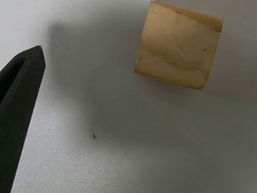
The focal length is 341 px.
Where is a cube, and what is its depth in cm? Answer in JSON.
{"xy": [178, 45], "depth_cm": 11.4}
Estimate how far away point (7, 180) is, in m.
0.087
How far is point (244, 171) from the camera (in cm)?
14.3
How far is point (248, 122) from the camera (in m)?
0.141
